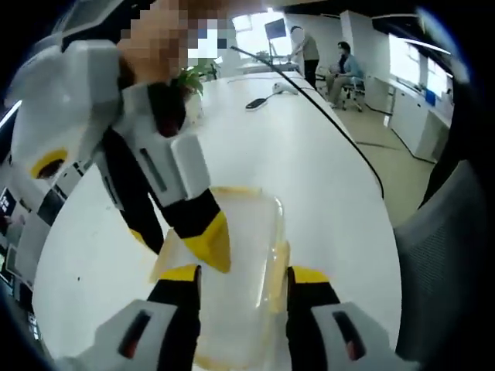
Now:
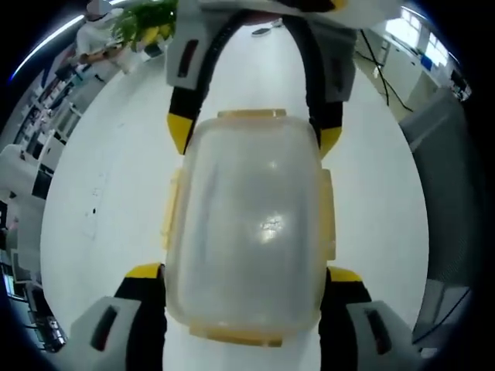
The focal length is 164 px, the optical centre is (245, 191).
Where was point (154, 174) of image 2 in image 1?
[116, 276]
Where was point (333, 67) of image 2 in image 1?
moved
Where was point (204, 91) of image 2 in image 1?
moved
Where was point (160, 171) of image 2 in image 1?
[120, 276]
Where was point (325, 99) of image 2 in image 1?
moved
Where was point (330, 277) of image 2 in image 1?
on the gripper
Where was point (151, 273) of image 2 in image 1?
on the gripper
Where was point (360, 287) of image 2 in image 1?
on the gripper
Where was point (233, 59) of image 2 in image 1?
[208, 152]
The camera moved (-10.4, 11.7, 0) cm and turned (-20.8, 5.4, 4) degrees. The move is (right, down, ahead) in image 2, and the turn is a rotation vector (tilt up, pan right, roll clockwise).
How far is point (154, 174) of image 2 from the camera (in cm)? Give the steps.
Same point in image 1: (116, 276)
Lens distortion: too large to triangulate
Depth by eye ≈ 21.3 cm
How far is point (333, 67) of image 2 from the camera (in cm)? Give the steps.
Same point in image 1: it moved, so can't triangulate
Depth by eye ≈ 6.8 cm
